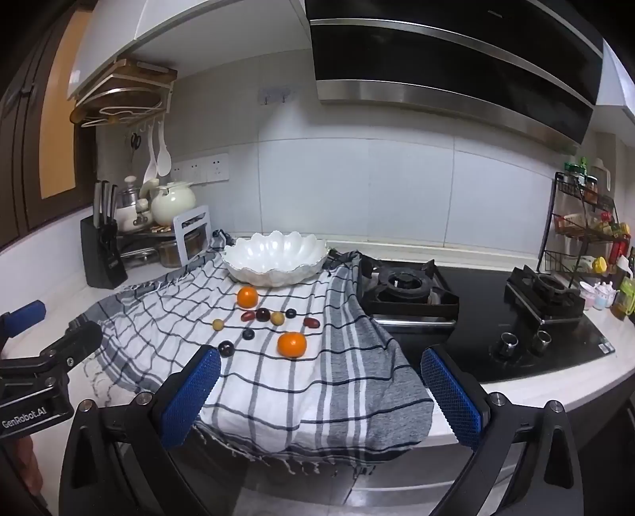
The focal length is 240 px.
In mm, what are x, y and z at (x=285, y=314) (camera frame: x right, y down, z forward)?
(-69, 80, 467)

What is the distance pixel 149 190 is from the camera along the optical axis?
583 mm

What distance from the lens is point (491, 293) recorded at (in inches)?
20.74

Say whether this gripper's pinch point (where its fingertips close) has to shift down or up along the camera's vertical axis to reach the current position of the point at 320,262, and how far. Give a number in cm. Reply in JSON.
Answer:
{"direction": "up", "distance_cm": 6.1}

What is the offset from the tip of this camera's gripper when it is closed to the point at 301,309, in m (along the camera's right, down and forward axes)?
(-0.043, 0.037, 0.368)

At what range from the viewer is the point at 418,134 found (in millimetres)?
577

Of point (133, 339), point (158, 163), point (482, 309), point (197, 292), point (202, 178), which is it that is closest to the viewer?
point (133, 339)

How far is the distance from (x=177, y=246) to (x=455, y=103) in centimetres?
83.9

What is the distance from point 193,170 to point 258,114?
0.967 ft

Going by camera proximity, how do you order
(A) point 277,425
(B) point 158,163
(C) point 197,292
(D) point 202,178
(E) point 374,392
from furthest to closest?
(D) point 202,178, (B) point 158,163, (C) point 197,292, (E) point 374,392, (A) point 277,425

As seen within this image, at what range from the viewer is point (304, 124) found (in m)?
0.613

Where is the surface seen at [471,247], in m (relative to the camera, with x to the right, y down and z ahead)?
(0.497, -0.084, 0.697)

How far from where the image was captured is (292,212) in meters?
0.739

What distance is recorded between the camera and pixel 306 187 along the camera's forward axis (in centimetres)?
69.8

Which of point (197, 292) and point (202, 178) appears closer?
point (197, 292)

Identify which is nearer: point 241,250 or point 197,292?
point 197,292

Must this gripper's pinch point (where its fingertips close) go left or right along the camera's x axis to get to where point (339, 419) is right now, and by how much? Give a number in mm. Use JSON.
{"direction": "right", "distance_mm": 22}

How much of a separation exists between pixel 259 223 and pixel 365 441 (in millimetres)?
690

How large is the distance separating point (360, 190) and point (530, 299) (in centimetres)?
56.5

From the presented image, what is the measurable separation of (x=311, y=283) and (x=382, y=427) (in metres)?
0.392

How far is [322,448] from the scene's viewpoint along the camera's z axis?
255 mm

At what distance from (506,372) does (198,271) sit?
76.6cm

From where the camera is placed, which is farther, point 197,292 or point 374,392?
point 197,292

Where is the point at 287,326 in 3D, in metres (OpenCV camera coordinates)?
(-0.063, 0.100, 0.444)

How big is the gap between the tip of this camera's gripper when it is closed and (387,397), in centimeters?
21.1

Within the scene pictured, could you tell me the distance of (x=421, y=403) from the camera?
0.264 metres

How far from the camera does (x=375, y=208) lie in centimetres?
69.7
